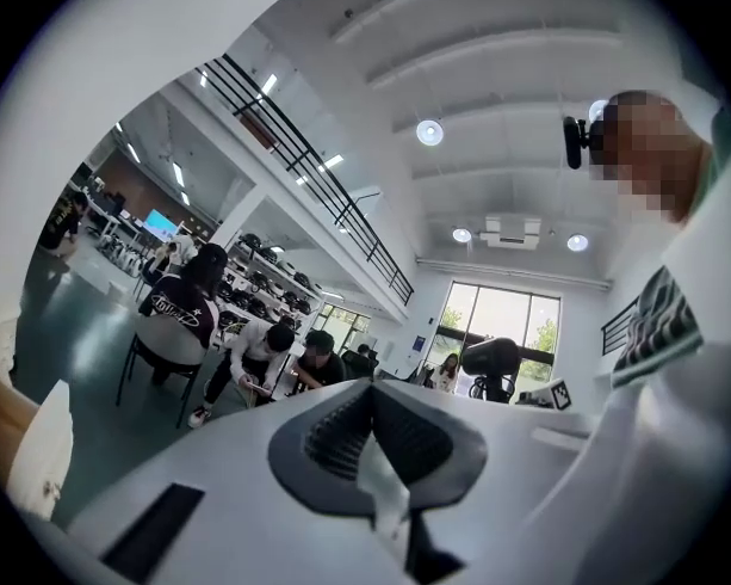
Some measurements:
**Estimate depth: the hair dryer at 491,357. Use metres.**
About 0.280 metres from the camera.

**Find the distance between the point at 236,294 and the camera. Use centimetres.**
Around 240.8 centimetres.

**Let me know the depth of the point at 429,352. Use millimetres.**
The point at 429,352 sits about 5319 millimetres away.

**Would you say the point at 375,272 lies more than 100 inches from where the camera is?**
Yes

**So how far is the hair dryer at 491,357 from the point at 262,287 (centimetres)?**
306.8 centimetres or so.

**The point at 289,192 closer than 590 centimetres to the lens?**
Yes

